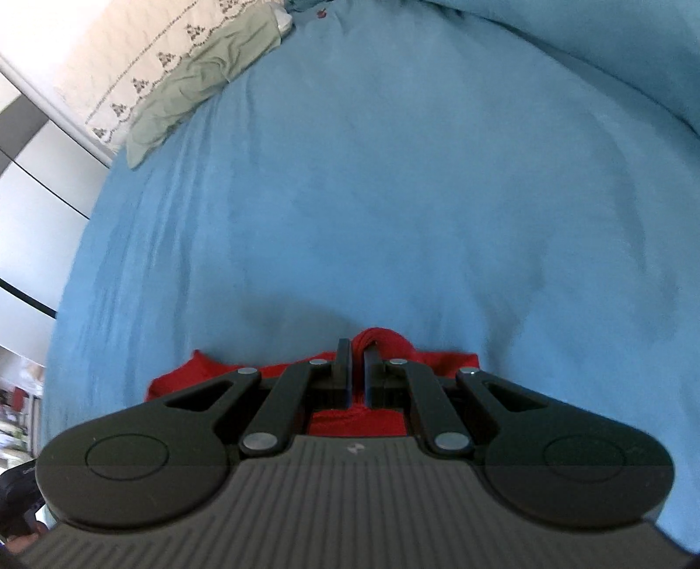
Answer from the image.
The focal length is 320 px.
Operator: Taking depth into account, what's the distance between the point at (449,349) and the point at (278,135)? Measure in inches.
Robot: 13.5 inches
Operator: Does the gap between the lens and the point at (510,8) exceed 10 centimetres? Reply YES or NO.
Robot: YES
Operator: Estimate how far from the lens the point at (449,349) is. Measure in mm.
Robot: 170 millimetres
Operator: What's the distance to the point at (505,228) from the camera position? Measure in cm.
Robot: 18.4 centimetres
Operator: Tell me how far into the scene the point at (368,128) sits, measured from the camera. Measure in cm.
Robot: 30.0 centimetres
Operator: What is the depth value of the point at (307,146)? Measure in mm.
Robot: 339 millimetres
